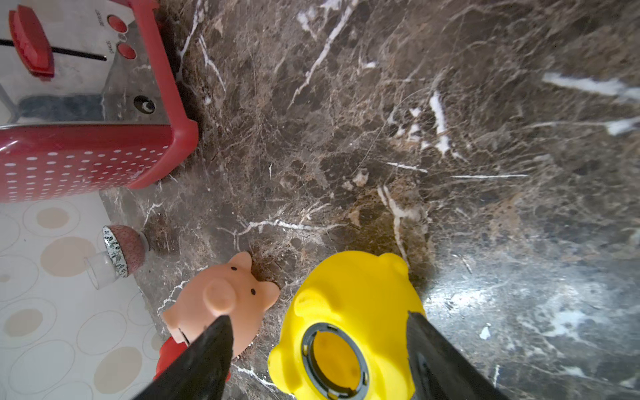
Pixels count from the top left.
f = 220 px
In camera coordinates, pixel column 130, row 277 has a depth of 28 inches.
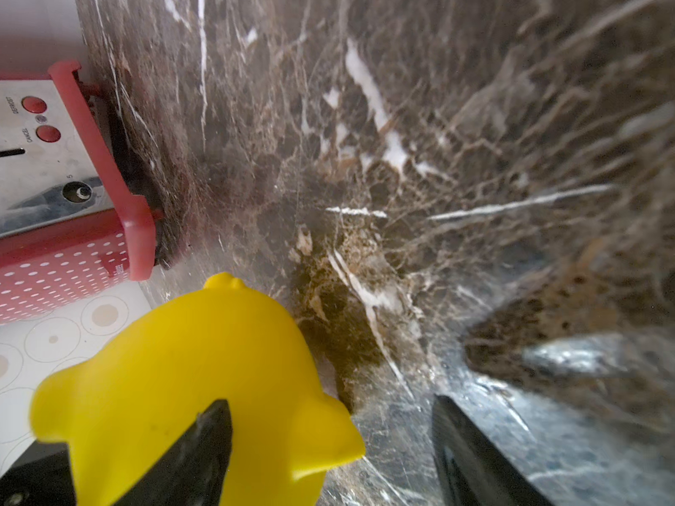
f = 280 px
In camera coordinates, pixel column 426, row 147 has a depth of 3 inches.
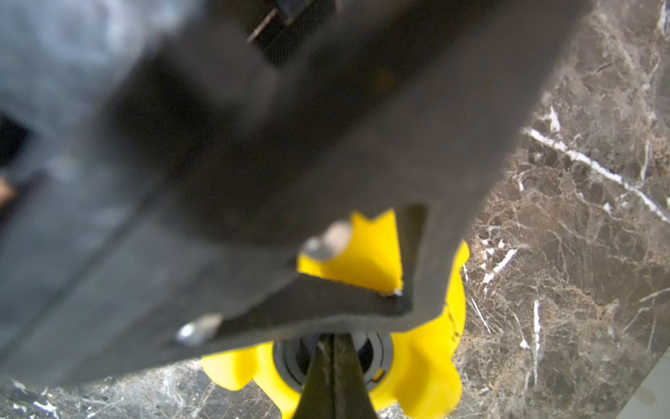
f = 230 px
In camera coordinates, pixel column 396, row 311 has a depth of 3 inches.
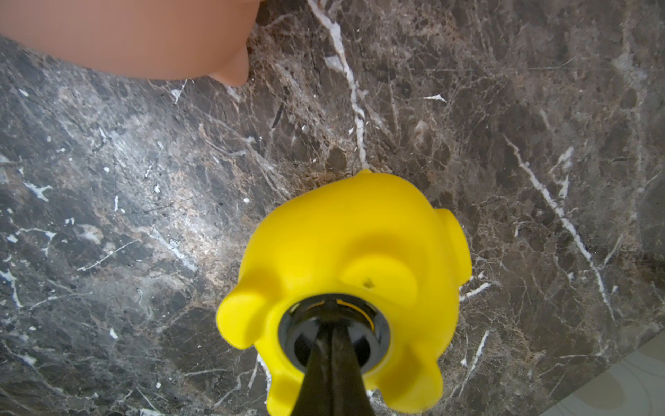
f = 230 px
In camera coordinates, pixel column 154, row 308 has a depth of 7 inches.
